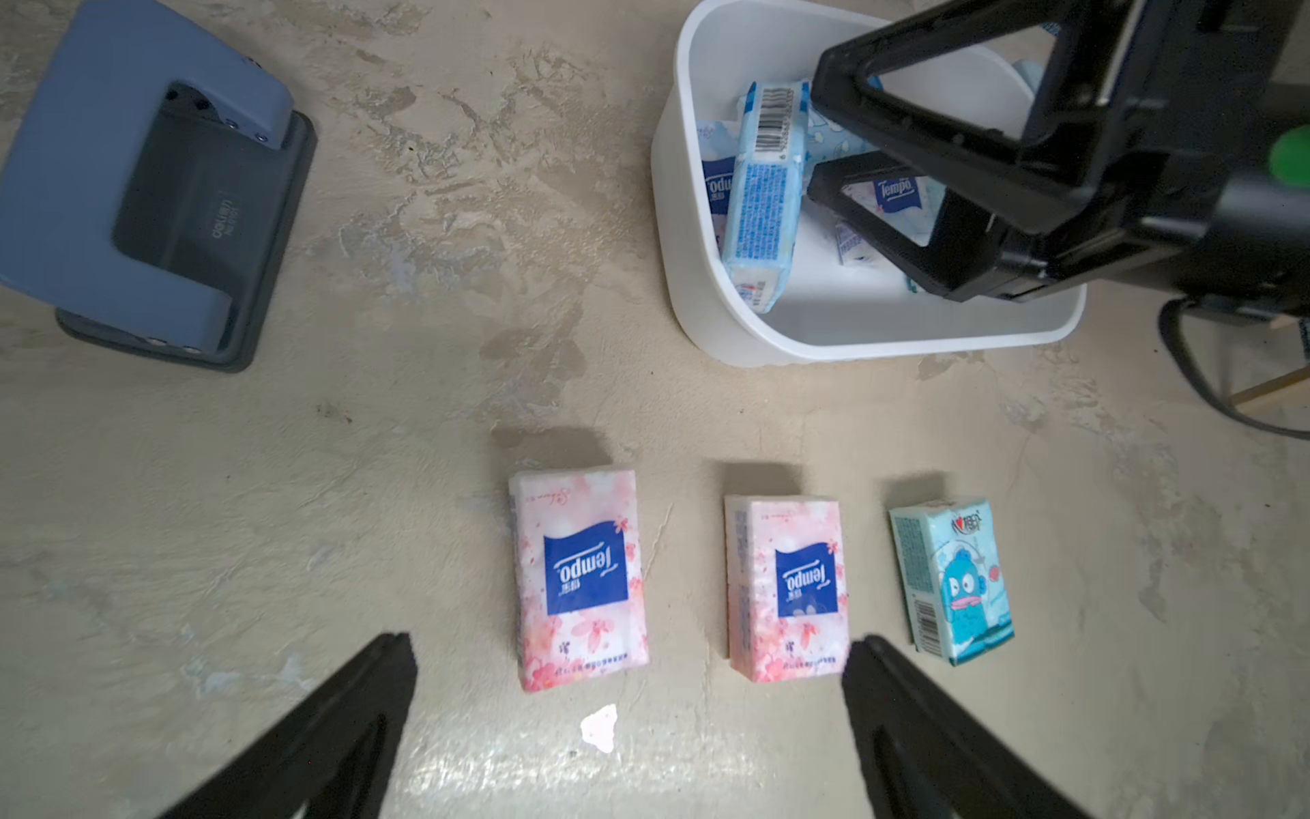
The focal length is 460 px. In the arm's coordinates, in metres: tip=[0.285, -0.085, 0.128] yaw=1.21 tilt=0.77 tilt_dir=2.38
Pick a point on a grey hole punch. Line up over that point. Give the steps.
Grey hole punch: pixel (157, 168)
Where the gripper would land: (558, 592)
Gap right in the picture ~ -0.148 m
Gap up in the picture ~ 0.142 m
Picture right, in the arm's axes = (cos(yaw), sin(yaw)) = (cos(1.21), sin(1.21)) = (0.353, 0.936)
Picture up, in the arm's axes = (-sin(yaw), cos(yaw)) = (-0.936, 0.353)
Move = gap right * picture right + gap up * picture up = -0.148 * (0.353, 0.936) + 0.142 * (-0.936, 0.353) = (-0.185, -0.088) m
New position = tip + move = (0.285, -0.085) + (-0.185, -0.088) = (0.100, -0.173) m
Distance to move = sqrt((-0.185)**2 + (-0.088)**2) = 0.205 m
Lined up to begin with (within 0.02 m)? 0.205 >= 0.02, so no
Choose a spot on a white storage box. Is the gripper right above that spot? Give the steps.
White storage box: pixel (843, 314)
Where the gripper would land: (558, 592)
Gap right in the picture ~ 0.172 m
Gap up in the picture ~ 0.133 m
Picture right, in the arm's axes = (cos(yaw), sin(yaw)) = (cos(1.21), sin(1.21)) = (0.353, 0.936)
Picture up, in the arm's axes = (-sin(yaw), cos(yaw)) = (-0.936, 0.353)
Move = gap right * picture right + gap up * picture up = 0.172 * (0.353, 0.936) + 0.133 * (-0.936, 0.353) = (-0.064, 0.208) m
New position = tip + move = (0.285, -0.085) + (-0.064, 0.208) = (0.221, 0.123) m
Distance to move = sqrt((-0.064)**2 + 0.208**2) = 0.218 m
Lined up (within 0.02 m)? 0.218 >= 0.02, so no
